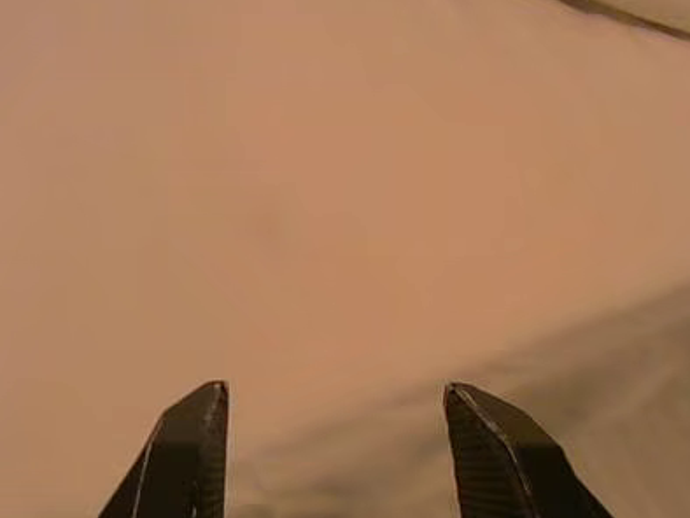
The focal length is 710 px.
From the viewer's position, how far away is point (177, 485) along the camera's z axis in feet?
0.255

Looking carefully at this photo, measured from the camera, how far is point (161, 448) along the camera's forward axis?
8.2cm

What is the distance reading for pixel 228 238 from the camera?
1.476 ft

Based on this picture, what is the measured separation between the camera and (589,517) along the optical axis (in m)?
0.078

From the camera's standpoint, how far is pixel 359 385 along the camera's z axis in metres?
0.418

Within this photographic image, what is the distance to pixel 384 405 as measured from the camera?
0.422 meters

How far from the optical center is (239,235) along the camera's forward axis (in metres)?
0.453

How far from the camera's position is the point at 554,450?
0.287ft

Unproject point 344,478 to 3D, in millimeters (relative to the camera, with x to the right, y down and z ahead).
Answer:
(0, 136, 433)

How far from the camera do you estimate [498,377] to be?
46.6 centimetres
